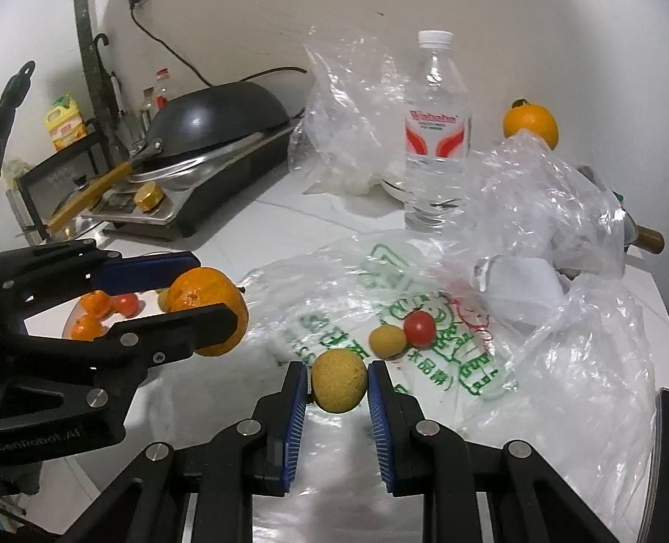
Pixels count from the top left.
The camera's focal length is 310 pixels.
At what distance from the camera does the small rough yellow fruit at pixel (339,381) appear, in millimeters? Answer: Close to 109 millimeters.
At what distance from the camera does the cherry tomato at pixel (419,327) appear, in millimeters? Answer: Close to 218 millimeters.
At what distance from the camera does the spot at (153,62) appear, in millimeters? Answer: Close to 661 millimeters.
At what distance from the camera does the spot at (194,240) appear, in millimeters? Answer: Close to 397 millimeters.
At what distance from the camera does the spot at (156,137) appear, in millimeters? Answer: Close to 441 millimeters.
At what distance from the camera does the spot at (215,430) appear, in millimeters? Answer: Close to 183 millimeters.
